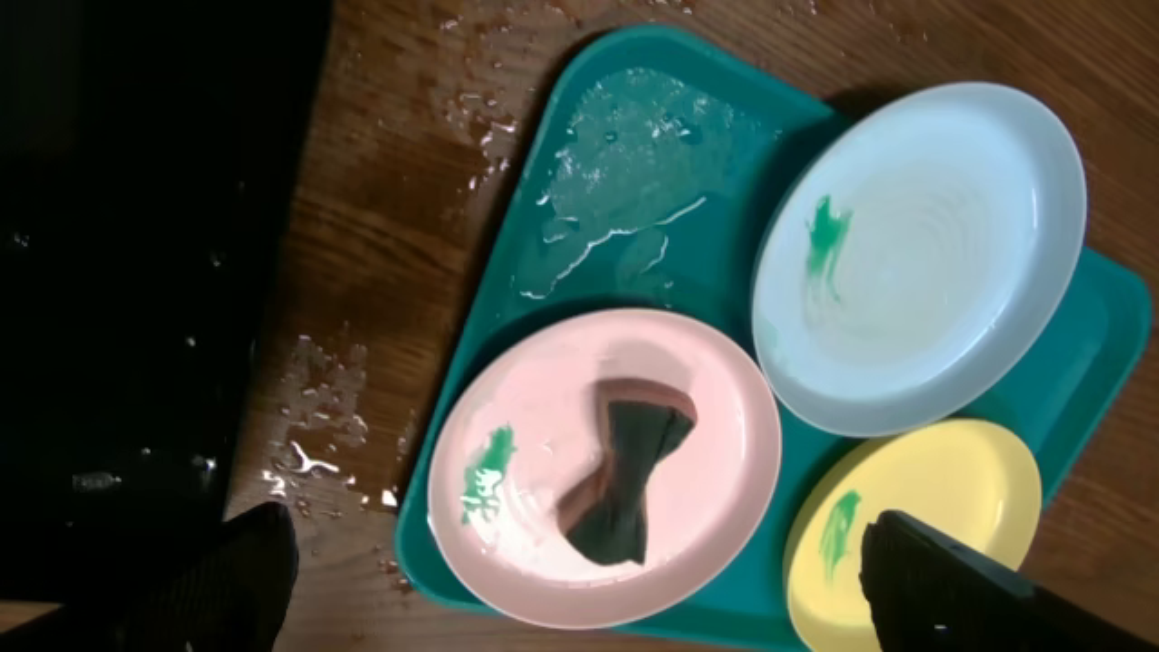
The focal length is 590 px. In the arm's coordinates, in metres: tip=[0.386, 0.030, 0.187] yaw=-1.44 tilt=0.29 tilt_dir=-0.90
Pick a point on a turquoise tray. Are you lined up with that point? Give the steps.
Turquoise tray: pixel (678, 138)
Spot straight below the gripper: (478, 281)
Error right in the image: about 0.095 m
Error up in the image: about 0.062 m
Image right, in the arm's axes = (cos(yaw), sin(yaw)) = (cos(-1.44), sin(-1.44)) = (0.130, -0.991)
Image up, in the arm's axes = (-sin(yaw), cos(yaw)) = (0.991, 0.130)
Move = error right * image right + error up * image up = 0.095 * (0.130, -0.991) + 0.062 * (0.991, 0.130) = (0.074, -0.086) m
Target = tip + move = (0.386, 0.030) + (0.074, -0.086) = (0.460, -0.056) m
Distance to move = sqrt(0.074^2 + (-0.086)^2) = 0.113 m
Lined up (within 0.02 m)? 0.113 >= 0.02, so no
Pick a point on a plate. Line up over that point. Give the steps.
Plate: pixel (517, 453)
Spot straight below the gripper: (478, 281)
Error right in the image: about 0.015 m
Error up in the image: about -0.093 m
Image right, in the arm's axes = (cos(yaw), sin(yaw)) = (cos(-1.44), sin(-1.44)) = (0.130, -0.991)
Image up, in the arm's axes = (-sin(yaw), cos(yaw)) = (0.991, 0.130)
Move = error right * image right + error up * image up = 0.015 * (0.130, -0.991) + (-0.093) * (0.991, 0.130) = (-0.090, -0.027) m
Target = tip + move = (0.386, 0.030) + (-0.090, -0.027) = (0.296, 0.003) m
Distance to move = sqrt((-0.090)^2 + (-0.027)^2) = 0.094 m
Lined up before moving (within 0.02 m)? 0.094 >= 0.02, so no
